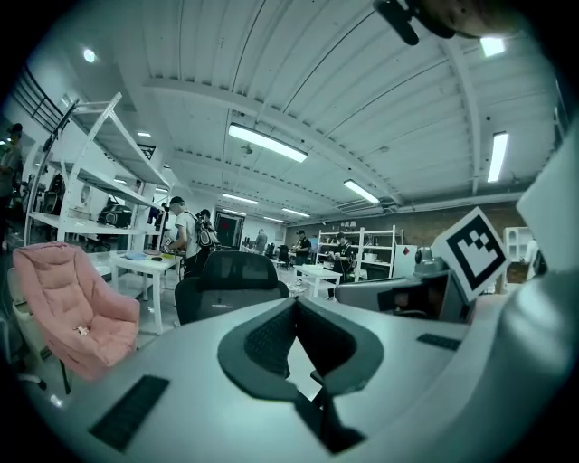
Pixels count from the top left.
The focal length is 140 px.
<question>What's the length of the vector from point 204,278 to point 347,221? Report lengths in m. Digits only.</question>
<answer>4.85</answer>
<question>How far does point 315,124 lie from the point of view of this shot? Report lengths in m. Digits only.</question>
<answer>1.72</answer>
<question>Is point 355,214 further away from the camera than point 204,278? Reply YES or NO.</question>
<answer>YES.</answer>
<question>Find which of point 275,238 and point 338,112 lies farther from the camera.</question>
<answer>point 275,238</answer>
<question>Is point 347,221 out past 2.3 meters from the camera? Reply YES or NO.</question>
<answer>YES.</answer>
<question>What depth would a depth sensor at the camera report for point 291,241? Report lengths in m. Digits only.</question>
<answer>4.91</answer>
<question>Measure the straight-line distance from point 315,124 to point 338,112. Report lengths in m. Digits only.</question>
<answer>0.39</answer>
